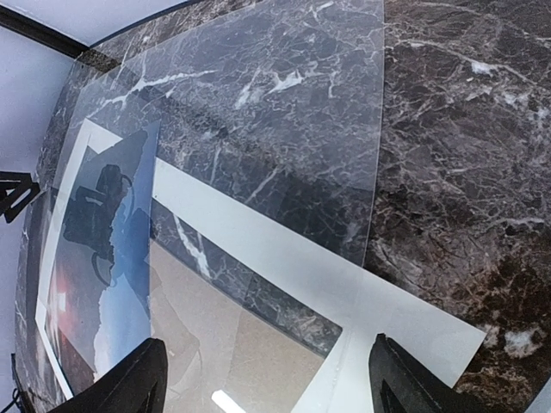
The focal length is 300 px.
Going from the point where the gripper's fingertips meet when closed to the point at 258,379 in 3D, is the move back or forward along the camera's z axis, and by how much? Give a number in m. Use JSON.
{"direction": "forward", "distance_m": 0.031}

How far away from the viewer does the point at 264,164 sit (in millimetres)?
144

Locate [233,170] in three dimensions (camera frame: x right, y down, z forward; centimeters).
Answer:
(-1.8, -1.9, 15.4)

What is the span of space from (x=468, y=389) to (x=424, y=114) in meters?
0.110

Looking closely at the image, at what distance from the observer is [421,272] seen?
0.097 m

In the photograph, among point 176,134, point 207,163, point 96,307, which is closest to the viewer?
point 207,163

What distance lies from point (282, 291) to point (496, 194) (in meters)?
0.097

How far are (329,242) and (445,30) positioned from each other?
0.113m

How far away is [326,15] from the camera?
0.139m

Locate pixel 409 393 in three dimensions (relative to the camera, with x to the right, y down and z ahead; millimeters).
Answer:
(39, 51, 63)

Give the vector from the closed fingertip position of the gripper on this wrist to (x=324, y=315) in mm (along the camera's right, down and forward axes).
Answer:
(23, -7, 21)

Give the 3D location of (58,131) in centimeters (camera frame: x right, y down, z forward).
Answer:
(-32.8, -11.9, 37.4)

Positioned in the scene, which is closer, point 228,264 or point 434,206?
point 434,206

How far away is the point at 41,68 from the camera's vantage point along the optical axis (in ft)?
1.375

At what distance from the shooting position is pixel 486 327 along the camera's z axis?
80mm

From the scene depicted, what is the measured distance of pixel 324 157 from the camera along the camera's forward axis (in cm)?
12.7

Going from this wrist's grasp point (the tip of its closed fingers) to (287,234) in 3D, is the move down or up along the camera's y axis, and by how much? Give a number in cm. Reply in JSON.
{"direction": "up", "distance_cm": 4.0}

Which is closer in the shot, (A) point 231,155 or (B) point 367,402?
(B) point 367,402

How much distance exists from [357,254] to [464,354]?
5.9 cm

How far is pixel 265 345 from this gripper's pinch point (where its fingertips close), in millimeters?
34

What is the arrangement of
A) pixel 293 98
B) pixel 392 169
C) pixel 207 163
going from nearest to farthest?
pixel 392 169 → pixel 293 98 → pixel 207 163

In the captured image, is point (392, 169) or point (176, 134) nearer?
point (392, 169)

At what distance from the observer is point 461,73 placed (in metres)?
0.098

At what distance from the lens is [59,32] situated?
0.397 meters

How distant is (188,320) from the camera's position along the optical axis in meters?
0.154

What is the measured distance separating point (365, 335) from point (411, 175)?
6.5 cm

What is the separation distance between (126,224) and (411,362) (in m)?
0.199
